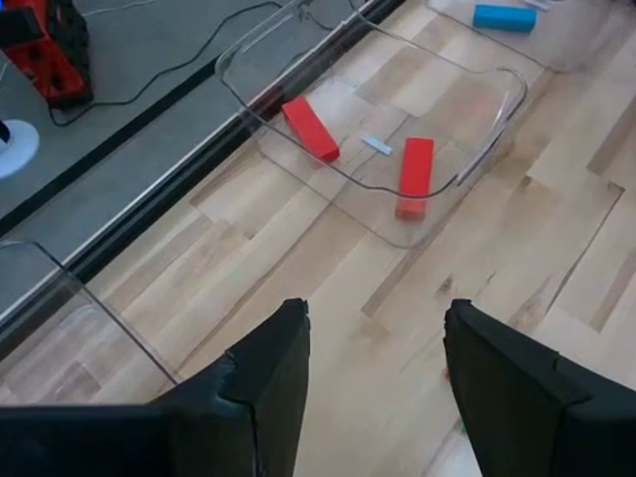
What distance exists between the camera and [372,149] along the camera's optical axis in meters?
0.47

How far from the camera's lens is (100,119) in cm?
175.5

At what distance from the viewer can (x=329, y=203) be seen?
1.458 ft

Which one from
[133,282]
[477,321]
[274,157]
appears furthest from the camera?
[274,157]

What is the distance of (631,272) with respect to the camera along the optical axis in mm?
372

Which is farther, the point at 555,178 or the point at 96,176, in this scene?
the point at 96,176

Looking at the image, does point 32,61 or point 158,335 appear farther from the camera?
point 32,61

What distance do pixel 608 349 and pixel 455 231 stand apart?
0.537ft

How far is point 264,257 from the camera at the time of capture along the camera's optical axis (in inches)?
16.67

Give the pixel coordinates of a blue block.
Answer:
(504,17)

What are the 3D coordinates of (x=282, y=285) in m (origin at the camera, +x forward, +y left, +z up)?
(0.407, 0.033, -0.044)

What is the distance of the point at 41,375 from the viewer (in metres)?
0.39

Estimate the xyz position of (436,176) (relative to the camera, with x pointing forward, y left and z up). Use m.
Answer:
(0.445, -0.125, 0.065)

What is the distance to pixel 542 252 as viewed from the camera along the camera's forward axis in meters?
0.39

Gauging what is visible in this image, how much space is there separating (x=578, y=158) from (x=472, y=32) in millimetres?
223

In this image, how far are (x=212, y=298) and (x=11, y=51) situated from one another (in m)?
1.64

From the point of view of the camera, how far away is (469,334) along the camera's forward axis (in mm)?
85

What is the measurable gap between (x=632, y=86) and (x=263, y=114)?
427 millimetres
